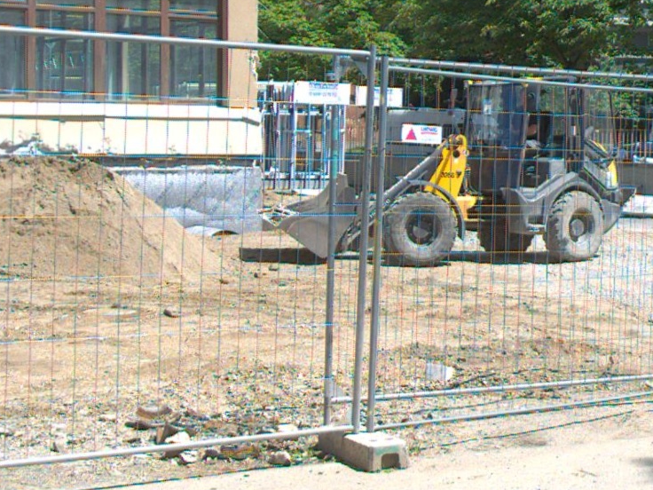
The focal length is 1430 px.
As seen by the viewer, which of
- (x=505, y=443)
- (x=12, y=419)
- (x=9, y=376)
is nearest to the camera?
(x=505, y=443)

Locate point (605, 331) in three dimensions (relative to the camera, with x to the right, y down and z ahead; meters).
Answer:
(2.56, 0.77, 13.05)

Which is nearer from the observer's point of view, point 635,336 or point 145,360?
point 145,360

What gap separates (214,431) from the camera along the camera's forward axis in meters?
8.10

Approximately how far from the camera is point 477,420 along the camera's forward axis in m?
8.41

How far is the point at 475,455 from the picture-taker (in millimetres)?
7209

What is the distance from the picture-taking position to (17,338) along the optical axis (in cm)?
1142

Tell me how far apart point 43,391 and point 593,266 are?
421 inches

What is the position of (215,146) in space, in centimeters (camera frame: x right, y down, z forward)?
(-217, -187, 2860)

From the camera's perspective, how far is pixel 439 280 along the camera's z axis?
16.6 meters

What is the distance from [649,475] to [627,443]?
29.9 inches

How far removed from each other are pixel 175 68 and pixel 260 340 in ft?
68.3

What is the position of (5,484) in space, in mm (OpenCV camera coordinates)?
(-1454, 1035, 6857)

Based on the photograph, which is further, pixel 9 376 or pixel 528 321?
pixel 528 321

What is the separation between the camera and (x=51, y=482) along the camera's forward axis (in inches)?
273

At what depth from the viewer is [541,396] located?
903cm

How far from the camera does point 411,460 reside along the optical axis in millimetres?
7113

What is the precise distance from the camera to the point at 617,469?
706cm

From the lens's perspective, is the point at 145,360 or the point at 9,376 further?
the point at 145,360

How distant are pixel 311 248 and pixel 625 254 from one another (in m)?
5.07

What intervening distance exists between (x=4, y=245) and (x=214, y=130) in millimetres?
12423

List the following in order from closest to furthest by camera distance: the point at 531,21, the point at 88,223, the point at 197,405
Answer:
the point at 197,405 → the point at 88,223 → the point at 531,21

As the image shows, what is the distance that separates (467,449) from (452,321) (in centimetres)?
556
